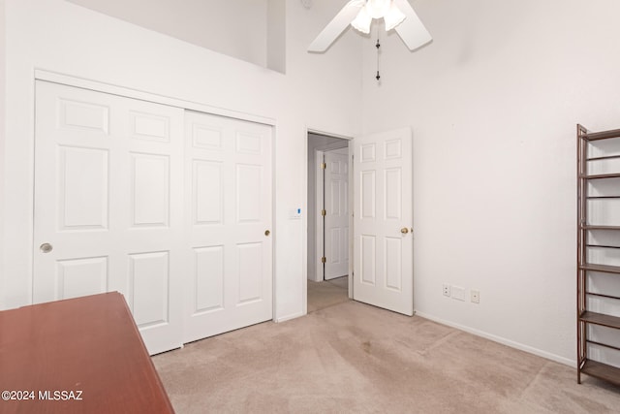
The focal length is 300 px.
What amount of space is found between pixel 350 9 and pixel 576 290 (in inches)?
91.5

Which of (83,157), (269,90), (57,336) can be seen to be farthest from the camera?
(269,90)

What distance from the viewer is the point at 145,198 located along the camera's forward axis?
232cm

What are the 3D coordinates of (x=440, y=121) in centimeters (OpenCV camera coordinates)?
(131, -85, 302)

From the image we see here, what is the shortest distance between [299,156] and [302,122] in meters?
0.37

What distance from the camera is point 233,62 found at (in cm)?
271

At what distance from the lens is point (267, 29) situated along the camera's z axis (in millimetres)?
3334

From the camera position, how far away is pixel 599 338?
6.90ft

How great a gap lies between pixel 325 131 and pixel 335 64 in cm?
80

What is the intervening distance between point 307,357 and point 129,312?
59.5 inches

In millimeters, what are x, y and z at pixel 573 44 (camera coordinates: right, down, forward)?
(1933, -1192, 2205)

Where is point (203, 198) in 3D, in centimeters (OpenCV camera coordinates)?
(-93, -8, 263)

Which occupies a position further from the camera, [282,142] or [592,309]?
[282,142]

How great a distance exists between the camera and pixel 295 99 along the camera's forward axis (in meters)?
3.14

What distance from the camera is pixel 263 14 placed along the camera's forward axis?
10.9 feet

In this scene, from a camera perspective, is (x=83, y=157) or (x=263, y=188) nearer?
(x=83, y=157)

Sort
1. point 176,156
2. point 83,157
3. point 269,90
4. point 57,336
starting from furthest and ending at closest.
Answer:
point 269,90, point 176,156, point 83,157, point 57,336

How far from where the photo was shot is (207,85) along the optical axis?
257cm

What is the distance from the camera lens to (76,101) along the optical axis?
203 cm

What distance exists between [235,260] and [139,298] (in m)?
0.83

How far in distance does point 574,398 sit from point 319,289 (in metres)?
2.80

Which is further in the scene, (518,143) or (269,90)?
(269,90)

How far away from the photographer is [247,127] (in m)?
2.87
